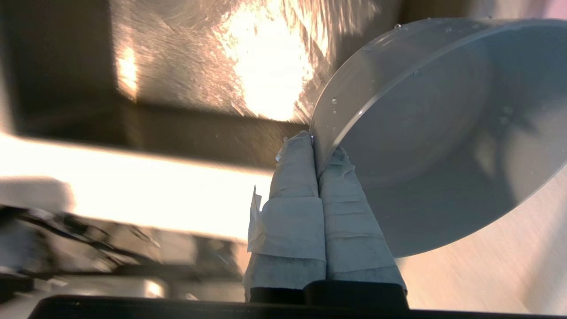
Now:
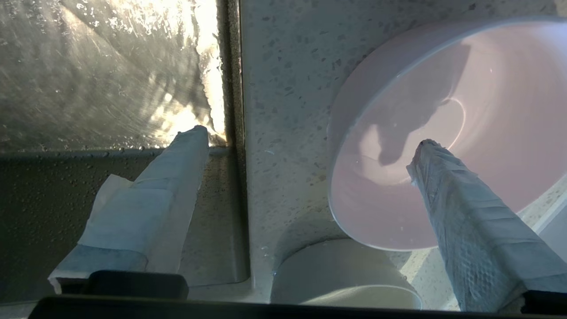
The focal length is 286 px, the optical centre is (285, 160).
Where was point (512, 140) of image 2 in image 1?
out of view
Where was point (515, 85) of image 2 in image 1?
out of view
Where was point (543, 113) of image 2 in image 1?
out of view
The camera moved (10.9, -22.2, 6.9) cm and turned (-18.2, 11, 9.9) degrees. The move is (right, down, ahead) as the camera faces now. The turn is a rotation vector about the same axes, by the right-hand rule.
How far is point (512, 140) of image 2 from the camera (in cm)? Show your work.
Match in image 1: out of view, so can't triangulate
Estimated depth ≈ 15.4 cm
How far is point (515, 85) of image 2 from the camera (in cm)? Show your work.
Match in image 1: out of view, so can't triangulate
Estimated depth ≈ 14.4 cm
